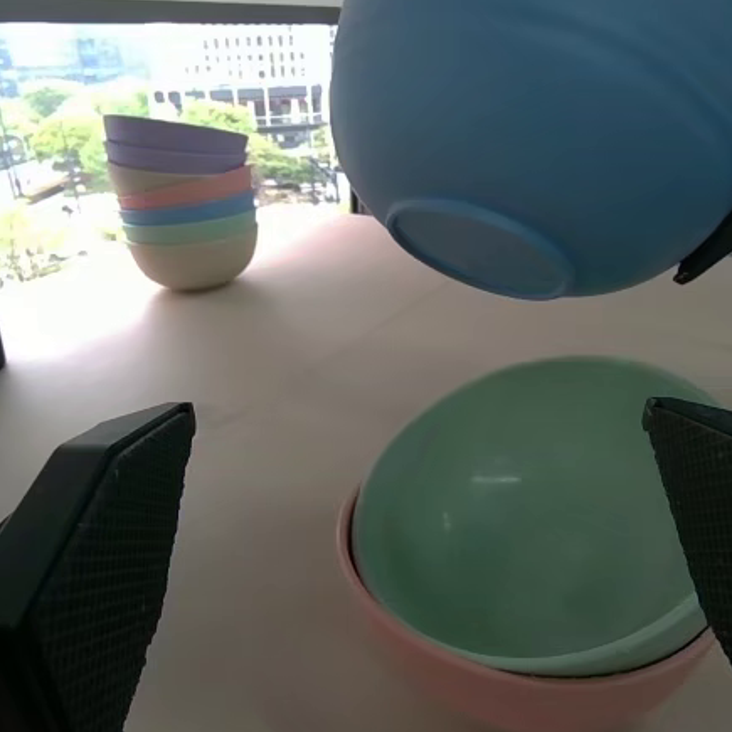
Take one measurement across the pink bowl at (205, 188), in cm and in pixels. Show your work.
True size ≈ 11.9 cm
Edge pixels: (122, 208), (251, 178)
Size in pixels = √((251 - 122)² + (208 - 178)²) = 132 px
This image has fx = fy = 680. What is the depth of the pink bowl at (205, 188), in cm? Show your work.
Depth = focal length × true size / size in pixels = 680 × 11.9 / 132 = 61.3 cm
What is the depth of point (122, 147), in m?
0.572
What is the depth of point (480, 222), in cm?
20.2
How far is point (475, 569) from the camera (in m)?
0.256
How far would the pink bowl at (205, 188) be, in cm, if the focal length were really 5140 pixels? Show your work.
Depth = focal length × true size / size in pixels = 5140 × 11.9 / 132 = 463.4 cm
